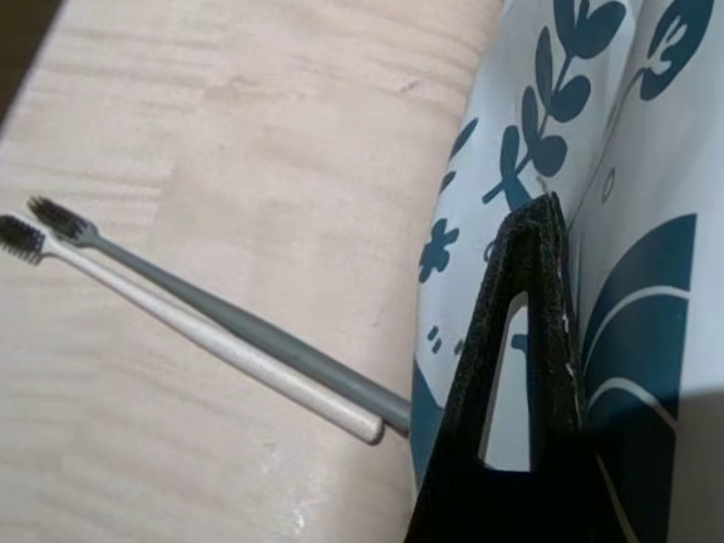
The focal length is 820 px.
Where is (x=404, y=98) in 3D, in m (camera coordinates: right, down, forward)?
(0.020, -0.077, 0.367)

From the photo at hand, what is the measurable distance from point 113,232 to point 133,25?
4.08 inches

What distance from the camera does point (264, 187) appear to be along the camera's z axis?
35.6 cm

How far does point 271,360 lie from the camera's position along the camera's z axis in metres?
0.322

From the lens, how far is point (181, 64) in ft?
1.254

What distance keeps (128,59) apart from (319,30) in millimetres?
85

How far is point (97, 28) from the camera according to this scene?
0.393 m

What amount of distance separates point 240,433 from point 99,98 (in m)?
0.164

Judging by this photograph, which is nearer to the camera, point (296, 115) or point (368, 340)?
point (368, 340)

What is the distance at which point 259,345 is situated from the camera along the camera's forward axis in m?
0.325

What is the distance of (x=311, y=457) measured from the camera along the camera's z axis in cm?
31.3

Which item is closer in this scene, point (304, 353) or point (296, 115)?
point (304, 353)

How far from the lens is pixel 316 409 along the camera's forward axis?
1.034ft

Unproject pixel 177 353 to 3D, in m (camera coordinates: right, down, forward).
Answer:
(-0.069, 0.031, 0.333)

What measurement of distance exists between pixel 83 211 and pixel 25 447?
0.096m

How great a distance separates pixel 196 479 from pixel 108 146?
0.148m

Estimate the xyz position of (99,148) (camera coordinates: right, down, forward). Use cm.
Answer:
(-10.9, -5.3, 36.9)

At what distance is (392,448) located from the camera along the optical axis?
31.3 cm

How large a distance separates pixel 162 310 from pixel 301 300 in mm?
53

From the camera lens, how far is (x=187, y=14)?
1.287ft
